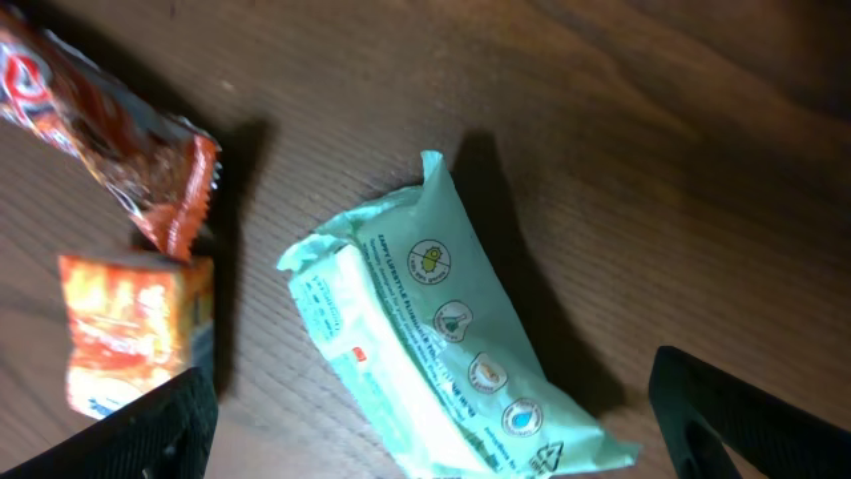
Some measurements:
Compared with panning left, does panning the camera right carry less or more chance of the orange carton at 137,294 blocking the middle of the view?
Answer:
Less
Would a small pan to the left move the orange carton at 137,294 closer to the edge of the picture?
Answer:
No
